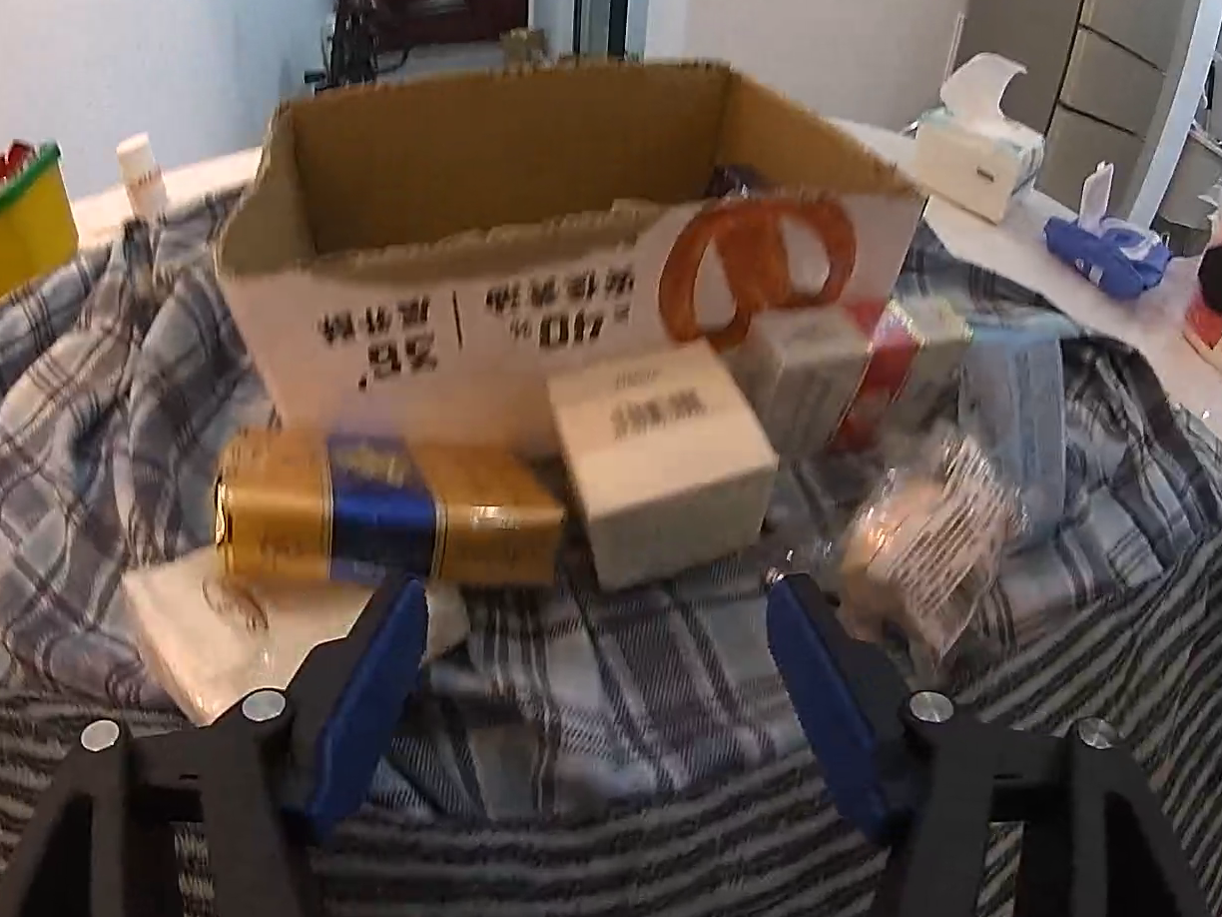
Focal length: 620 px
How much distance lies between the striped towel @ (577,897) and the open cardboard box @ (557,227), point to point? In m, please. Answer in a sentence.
A string stretched from the striped towel @ (577,897) to the open cardboard box @ (557,227) would measure 0.154 m.
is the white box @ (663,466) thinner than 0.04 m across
no
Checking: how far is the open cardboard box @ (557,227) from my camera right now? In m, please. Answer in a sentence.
Judging by eye, the open cardboard box @ (557,227) is 0.148 m from the camera.
